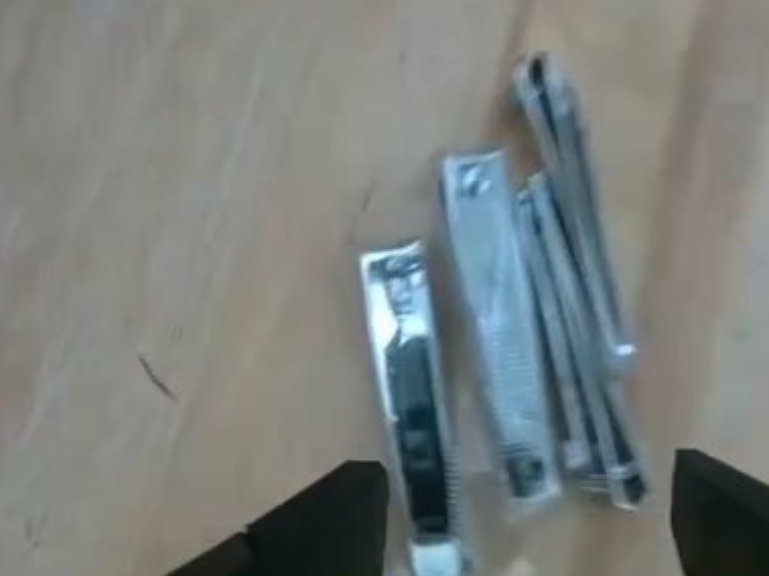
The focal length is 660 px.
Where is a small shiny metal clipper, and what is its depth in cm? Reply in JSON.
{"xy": [394, 278], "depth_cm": 14.9}
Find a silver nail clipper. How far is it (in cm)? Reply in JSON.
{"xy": [544, 90], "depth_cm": 16.0}
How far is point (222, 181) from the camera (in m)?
0.159
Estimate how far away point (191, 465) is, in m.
0.147
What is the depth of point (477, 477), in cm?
15.2
